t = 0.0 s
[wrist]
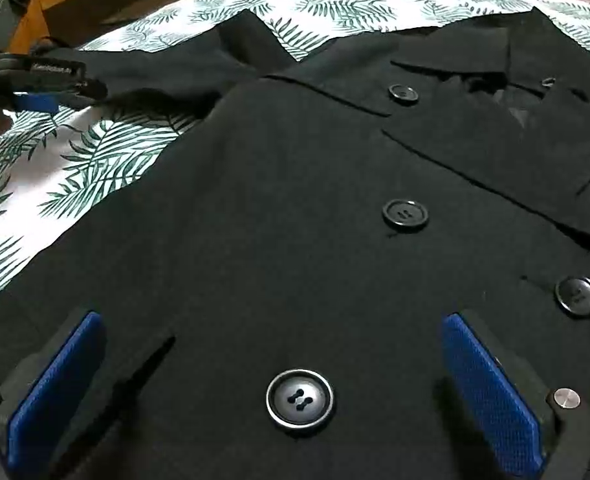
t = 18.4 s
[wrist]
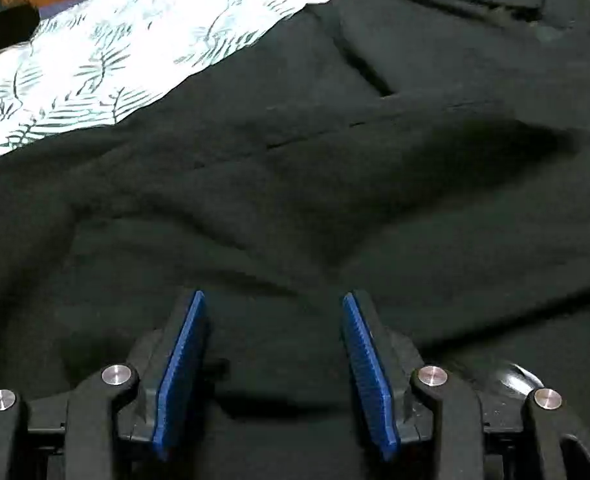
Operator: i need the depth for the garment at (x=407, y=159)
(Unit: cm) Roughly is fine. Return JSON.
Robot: {"result_cm": 16}
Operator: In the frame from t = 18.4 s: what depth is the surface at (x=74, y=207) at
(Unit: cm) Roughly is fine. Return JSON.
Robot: {"result_cm": 17}
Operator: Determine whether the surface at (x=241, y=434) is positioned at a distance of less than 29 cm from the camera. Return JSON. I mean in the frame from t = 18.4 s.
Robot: {"result": true}
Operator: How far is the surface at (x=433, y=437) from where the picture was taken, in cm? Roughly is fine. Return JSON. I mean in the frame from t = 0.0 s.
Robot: {"result_cm": 11}
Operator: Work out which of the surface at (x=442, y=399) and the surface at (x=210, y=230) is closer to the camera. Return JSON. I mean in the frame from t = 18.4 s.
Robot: {"result": "surface at (x=442, y=399)"}
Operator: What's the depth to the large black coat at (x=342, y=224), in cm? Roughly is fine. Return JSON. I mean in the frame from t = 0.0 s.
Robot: {"result_cm": 19}
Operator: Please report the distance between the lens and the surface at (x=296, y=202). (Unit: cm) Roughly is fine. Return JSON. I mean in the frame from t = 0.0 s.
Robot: {"result_cm": 20}
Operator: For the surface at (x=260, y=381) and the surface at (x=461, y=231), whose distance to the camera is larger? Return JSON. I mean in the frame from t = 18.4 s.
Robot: {"result": "surface at (x=461, y=231)"}
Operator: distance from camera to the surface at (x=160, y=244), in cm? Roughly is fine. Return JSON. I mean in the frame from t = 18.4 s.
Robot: {"result_cm": 16}
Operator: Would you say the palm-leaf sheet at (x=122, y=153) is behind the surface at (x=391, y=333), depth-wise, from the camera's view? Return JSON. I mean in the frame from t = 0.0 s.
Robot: {"result": true}
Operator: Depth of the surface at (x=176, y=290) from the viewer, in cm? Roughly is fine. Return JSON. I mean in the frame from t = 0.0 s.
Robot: {"result_cm": 17}
